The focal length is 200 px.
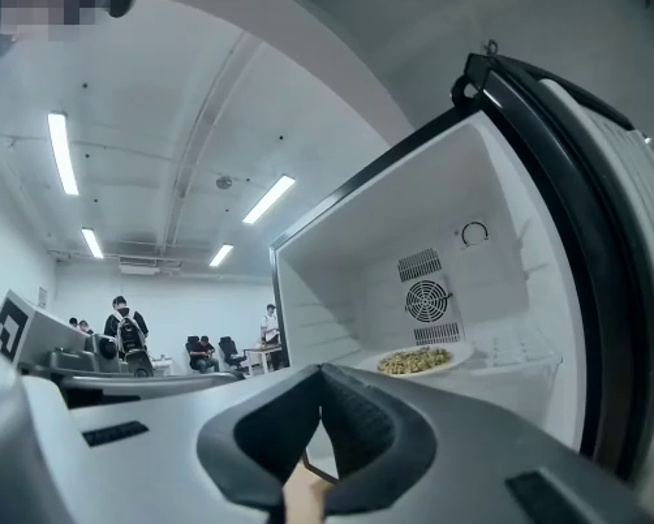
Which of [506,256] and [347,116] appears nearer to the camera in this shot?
[506,256]

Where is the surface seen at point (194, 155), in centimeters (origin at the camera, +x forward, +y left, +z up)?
(214.1, 173.5, 142.7)

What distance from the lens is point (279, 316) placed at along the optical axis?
345mm

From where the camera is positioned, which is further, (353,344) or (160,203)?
(160,203)

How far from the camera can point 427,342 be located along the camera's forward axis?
1.108 ft

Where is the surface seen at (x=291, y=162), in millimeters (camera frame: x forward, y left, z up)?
(2908, 558, 1580)

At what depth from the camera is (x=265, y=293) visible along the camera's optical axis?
17.585ft

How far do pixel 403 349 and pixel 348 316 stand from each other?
14.0cm

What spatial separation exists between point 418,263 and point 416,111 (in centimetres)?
286.4

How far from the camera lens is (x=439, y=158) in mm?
185

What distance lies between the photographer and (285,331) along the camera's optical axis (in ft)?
1.082

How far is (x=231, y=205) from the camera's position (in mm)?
3432

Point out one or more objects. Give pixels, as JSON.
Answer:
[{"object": "plate", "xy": [460, 353]}]

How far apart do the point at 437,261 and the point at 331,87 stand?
1.039m

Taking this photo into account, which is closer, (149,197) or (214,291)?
(149,197)

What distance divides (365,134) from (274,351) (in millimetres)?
4034

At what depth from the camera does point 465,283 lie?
302 millimetres

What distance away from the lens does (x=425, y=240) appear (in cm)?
36.3
